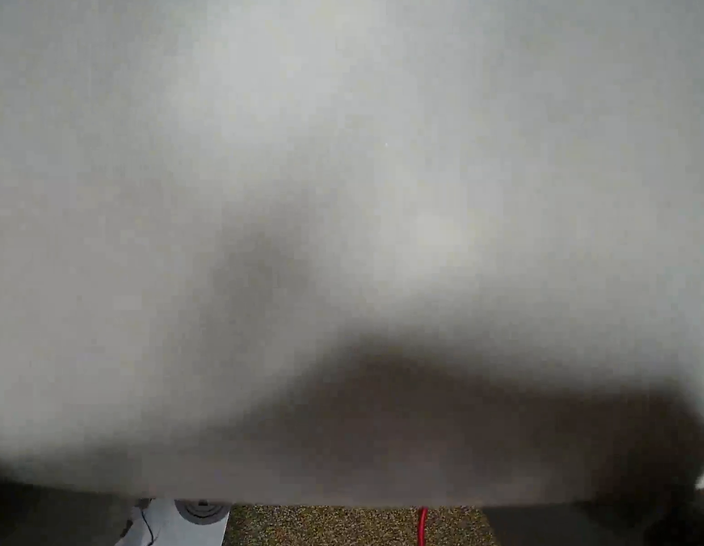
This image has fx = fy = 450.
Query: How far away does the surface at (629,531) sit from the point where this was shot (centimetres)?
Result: 6.3 centimetres
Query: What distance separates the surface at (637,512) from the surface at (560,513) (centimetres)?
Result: 1.5 centimetres
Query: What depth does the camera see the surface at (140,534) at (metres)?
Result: 0.630 metres
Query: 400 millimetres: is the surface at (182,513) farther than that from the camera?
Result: yep
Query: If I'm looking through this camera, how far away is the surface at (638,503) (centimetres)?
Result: 6.7 centimetres
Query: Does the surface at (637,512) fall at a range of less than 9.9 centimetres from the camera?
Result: yep
